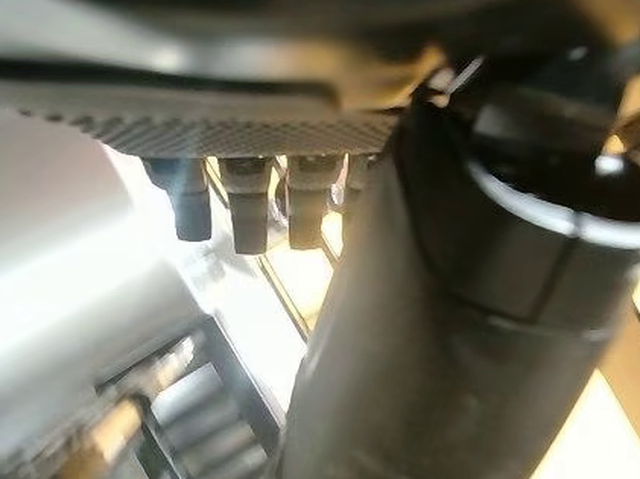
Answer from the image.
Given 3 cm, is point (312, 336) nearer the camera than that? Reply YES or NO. NO
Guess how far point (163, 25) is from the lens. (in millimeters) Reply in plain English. Looking through the camera, point (163, 25) is about 49 mm away.
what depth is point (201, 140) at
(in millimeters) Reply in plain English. In camera coordinates, point (201, 140) has a depth of 78 mm.
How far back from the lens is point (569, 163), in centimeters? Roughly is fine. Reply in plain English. Measured from the camera, point (569, 163) is 5 cm away.
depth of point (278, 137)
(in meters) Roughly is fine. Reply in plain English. In camera coordinates, point (278, 137) has a depth of 0.08 m.
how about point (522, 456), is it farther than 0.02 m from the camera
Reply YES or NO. YES
